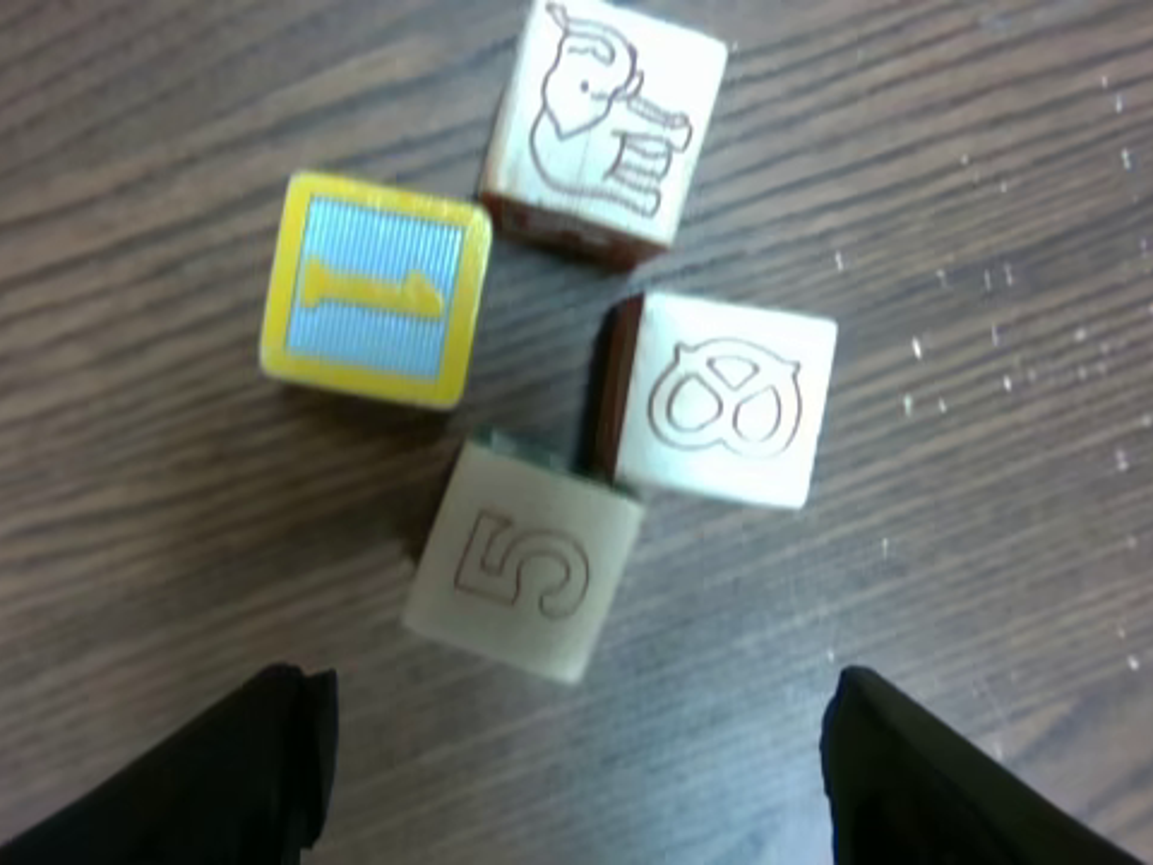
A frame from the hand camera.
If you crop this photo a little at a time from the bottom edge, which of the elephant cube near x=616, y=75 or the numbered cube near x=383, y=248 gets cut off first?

The numbered cube.

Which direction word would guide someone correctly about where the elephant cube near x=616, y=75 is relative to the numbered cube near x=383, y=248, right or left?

Right.

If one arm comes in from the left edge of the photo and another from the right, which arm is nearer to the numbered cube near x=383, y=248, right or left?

Left.

